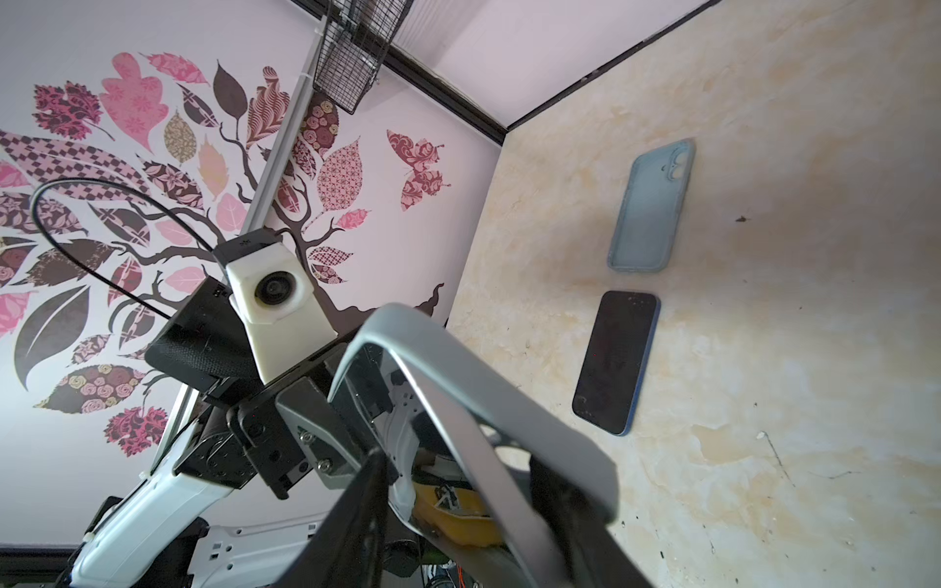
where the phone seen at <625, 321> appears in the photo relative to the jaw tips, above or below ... Above.
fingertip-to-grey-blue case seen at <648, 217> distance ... 40 cm.
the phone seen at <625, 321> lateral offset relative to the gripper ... 19 cm to the right.
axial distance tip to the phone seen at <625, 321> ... 25 cm.
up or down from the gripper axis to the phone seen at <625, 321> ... Down.
